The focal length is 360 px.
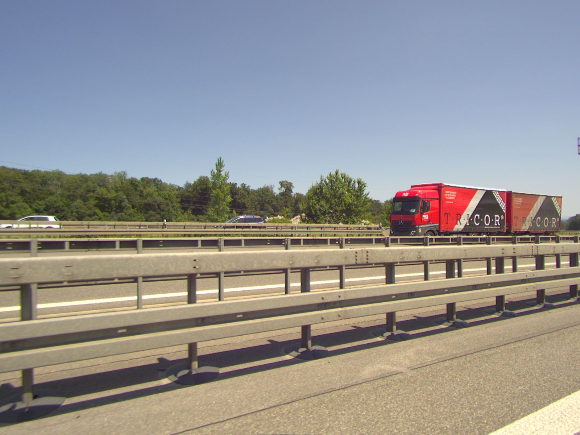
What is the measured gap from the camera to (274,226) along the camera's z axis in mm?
30610

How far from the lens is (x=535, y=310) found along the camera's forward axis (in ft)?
20.3

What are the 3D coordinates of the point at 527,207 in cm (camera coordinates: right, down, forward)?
(1984, -83, 3028)

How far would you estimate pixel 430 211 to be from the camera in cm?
2415

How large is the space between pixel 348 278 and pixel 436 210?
57.2 ft

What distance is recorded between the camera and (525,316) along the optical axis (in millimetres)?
5744

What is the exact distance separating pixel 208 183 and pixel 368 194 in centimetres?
3872

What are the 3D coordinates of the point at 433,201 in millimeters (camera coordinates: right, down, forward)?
(9658, -1078, 24260)

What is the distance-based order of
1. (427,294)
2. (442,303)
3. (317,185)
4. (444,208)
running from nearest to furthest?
(427,294)
(442,303)
(444,208)
(317,185)

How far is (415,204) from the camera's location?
26360 millimetres

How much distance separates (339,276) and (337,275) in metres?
0.12

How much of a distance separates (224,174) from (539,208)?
5861 cm

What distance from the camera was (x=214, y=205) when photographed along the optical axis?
7392 centimetres

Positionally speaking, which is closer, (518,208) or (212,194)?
(518,208)

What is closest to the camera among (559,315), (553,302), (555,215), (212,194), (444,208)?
(559,315)

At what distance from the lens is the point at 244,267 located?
3.50 metres

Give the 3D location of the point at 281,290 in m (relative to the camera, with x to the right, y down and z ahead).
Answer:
(-0.16, 1.33, 6.80)

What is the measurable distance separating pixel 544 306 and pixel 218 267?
6116 mm

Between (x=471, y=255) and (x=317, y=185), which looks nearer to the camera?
(x=471, y=255)

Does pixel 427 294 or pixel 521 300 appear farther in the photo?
pixel 521 300

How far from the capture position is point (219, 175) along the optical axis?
76.0 m

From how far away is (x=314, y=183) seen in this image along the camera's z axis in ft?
153

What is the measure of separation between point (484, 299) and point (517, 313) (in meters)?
0.93
